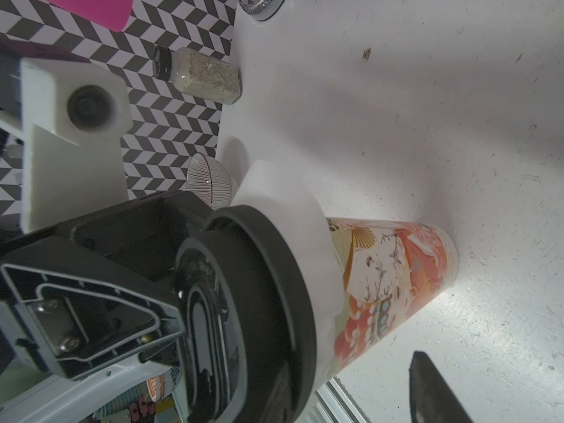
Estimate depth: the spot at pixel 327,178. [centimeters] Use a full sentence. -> The z-distance from the camera to the spot at pixel 327,178 is 31.5 centimeters.
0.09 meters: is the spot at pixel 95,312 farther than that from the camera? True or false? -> True
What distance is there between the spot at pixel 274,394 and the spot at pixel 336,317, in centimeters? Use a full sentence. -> The real-world distance between the spot at pixel 274,394 and the spot at pixel 336,317 is approximately 3.3 centimeters.
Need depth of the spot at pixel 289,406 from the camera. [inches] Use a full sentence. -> The spot at pixel 289,406 is at a depth of 3.6 inches.
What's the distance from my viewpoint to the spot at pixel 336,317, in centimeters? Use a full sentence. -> Relative to the camera, the spot at pixel 336,317 sits at a depth of 10.0 centimeters.
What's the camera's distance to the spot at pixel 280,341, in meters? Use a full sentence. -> The camera is separated from the spot at pixel 280,341 by 0.088 meters.
